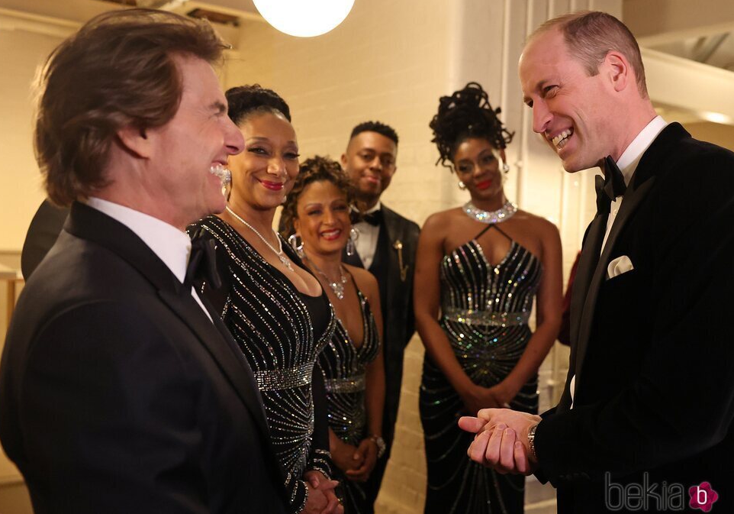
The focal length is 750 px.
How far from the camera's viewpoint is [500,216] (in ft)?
10.9

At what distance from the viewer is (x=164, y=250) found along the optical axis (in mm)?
1180

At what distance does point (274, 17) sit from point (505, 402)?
1.94 meters

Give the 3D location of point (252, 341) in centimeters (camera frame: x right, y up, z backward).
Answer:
(-29, -21, -188)

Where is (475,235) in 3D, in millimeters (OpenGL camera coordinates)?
(474, 93, -3273)

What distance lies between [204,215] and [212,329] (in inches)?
8.1

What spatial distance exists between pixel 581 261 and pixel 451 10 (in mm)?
2690

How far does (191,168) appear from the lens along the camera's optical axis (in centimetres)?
120

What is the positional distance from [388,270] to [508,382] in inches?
29.6

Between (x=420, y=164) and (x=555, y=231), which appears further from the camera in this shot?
(x=420, y=164)

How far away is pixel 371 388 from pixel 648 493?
1538 millimetres

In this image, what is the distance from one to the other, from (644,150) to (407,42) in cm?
299

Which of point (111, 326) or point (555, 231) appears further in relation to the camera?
point (555, 231)

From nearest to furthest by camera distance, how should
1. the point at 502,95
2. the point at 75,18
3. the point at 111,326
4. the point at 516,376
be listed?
the point at 111,326
the point at 516,376
the point at 502,95
the point at 75,18

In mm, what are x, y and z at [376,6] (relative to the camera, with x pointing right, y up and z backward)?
(59, 1552, -4649)

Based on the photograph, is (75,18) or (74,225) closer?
(74,225)

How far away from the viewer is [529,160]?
4.28 meters

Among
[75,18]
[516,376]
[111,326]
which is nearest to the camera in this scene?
[111,326]

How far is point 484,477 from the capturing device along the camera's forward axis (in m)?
3.19

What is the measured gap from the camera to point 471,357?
10.6ft

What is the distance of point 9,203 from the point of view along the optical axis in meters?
6.39

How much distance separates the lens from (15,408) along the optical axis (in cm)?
100

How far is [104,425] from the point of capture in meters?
0.93
